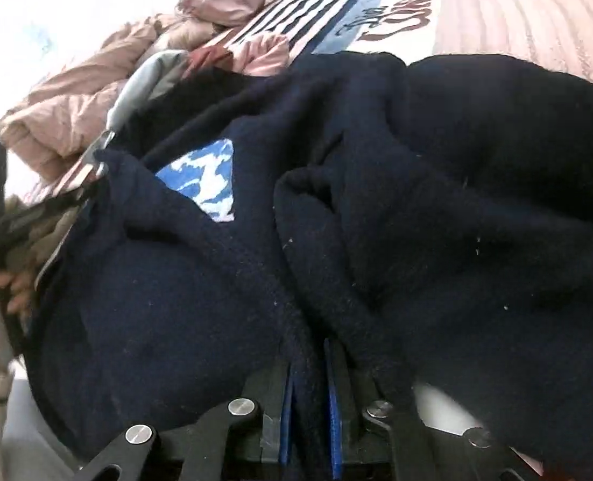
(1) How far does the camera sit from the surface at (206, 172) (cm)? Tell me briefly.
Solution: The depth of the surface at (206, 172) is 27.9 centimeters.
(2) Let me know whether the sweater at (477, 245) is farther from the camera than 9.3 centimeters.
Solution: yes
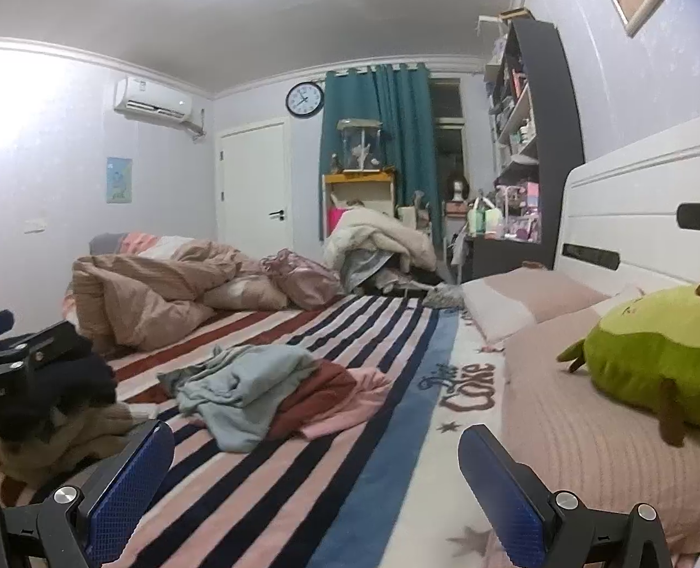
(3) How far does the camera sit from the striped blanket at (266, 505) (cm)? Tell me briefly.
Solution: The depth of the striped blanket at (266, 505) is 32.1 centimeters.
(4) Let me know whether the surface at (423, 119) is farther from the camera than 500 centimeters.
Solution: no
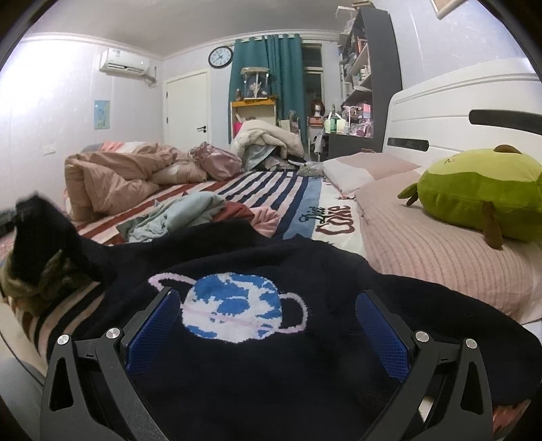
(5) How far does the camera sit from the pink pillow at (423, 251) (cm)? Tell me briefly.
Solution: The depth of the pink pillow at (423, 251) is 24.4 centimeters.
(6) Let me know whether the bed at (271, 190) is farther from the camera than 210 centimeters.
Solution: no
